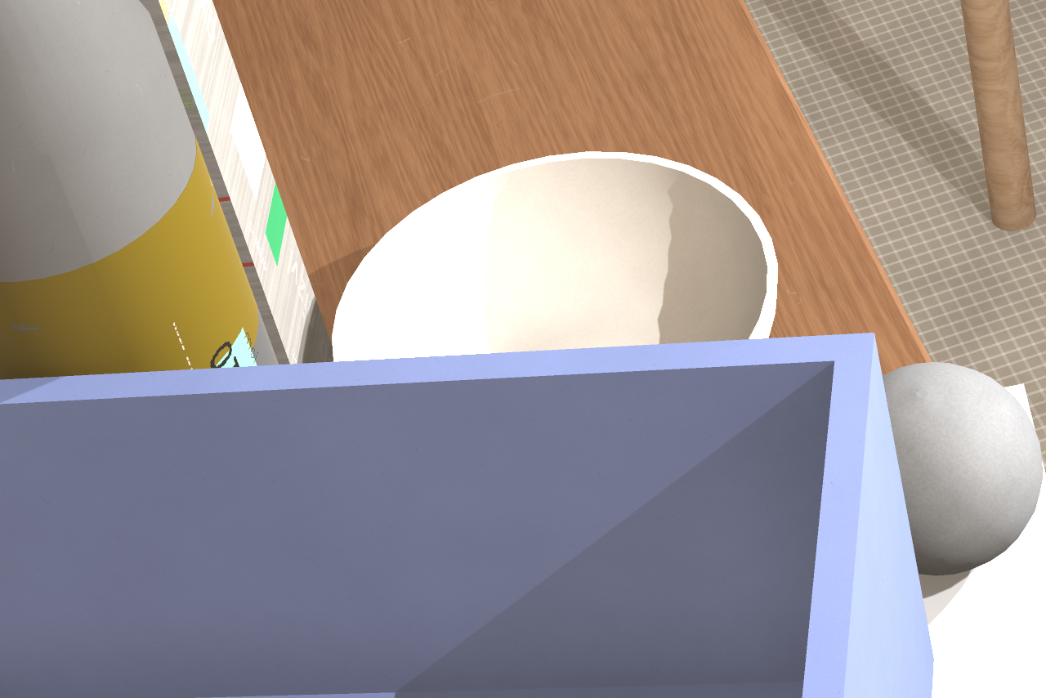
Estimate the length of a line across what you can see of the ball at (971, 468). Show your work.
True span ≈ 5.3 cm
Opposite edges: (952, 363), (988, 561)
Apparent span = √((988 − 952)² + (561 − 363)²) = 201 px
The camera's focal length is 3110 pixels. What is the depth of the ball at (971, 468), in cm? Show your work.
Distance from the camera = focal length × true span / apparent span = 3110 × 5.3 / 201 = 82.0 cm
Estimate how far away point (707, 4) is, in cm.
104.6
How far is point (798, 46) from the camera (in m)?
2.132
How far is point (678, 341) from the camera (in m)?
0.919
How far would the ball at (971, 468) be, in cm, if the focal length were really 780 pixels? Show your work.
Distance from the camera = focal length × true span / apparent span = 780 × 5.3 / 201 = 20.6 cm
